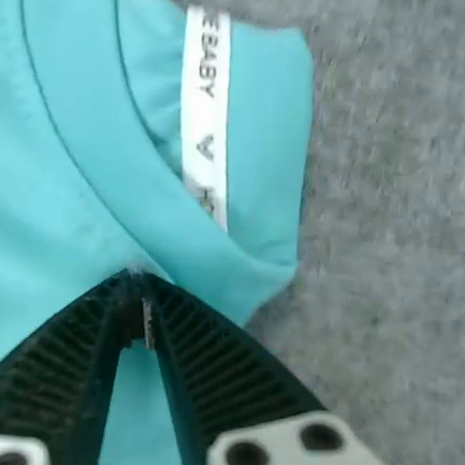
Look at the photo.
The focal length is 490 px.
### Which side border of the image, left or right, has more space between it and the collar?
right

### To drop the collar out of the shot soonest, which way should the camera pan, right or left?
right

